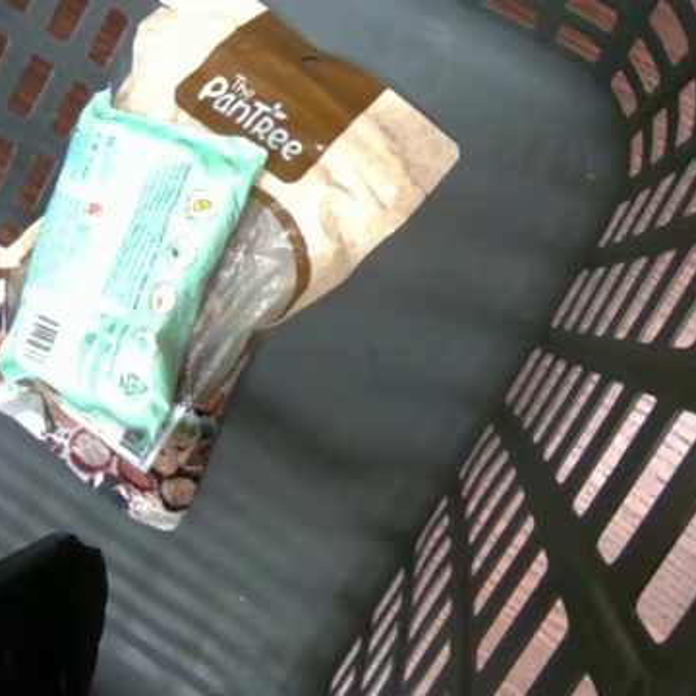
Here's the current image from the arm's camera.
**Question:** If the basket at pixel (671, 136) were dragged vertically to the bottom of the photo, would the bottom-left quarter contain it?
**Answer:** no

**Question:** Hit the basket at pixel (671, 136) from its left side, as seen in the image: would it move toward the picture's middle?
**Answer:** no

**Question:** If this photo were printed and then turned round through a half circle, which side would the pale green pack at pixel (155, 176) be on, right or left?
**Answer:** right

